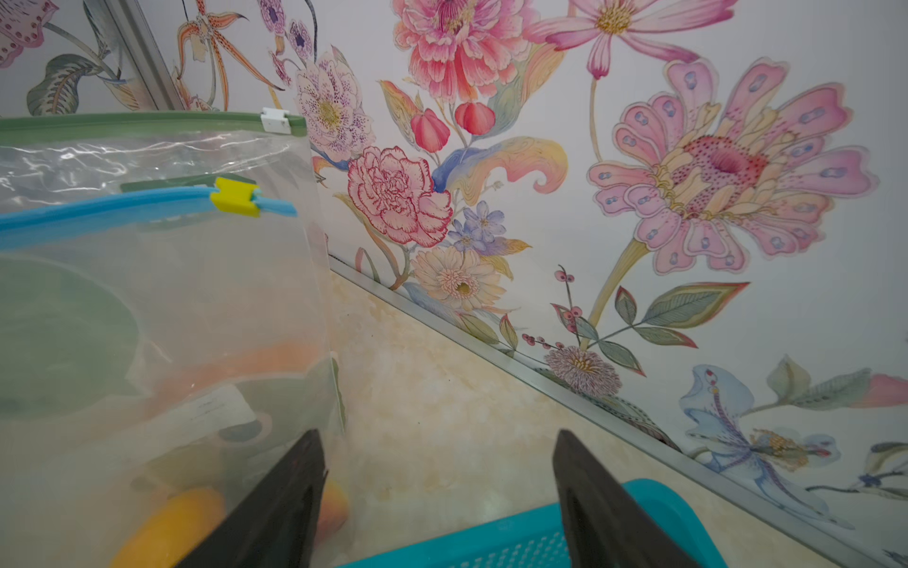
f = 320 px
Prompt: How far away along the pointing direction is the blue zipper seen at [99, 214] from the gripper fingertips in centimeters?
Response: roughly 8.4 cm

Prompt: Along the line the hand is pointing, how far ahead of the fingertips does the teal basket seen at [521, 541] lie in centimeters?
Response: roughly 5.8 cm

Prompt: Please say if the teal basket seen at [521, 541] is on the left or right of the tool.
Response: right

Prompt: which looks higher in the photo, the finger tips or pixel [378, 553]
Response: the finger tips

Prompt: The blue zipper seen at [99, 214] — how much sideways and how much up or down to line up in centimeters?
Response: 16.7 cm left, then 4.3 cm up

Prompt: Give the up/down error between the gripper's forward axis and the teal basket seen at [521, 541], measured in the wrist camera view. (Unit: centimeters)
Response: 16.7 cm down

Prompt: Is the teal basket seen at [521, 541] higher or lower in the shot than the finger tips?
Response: lower

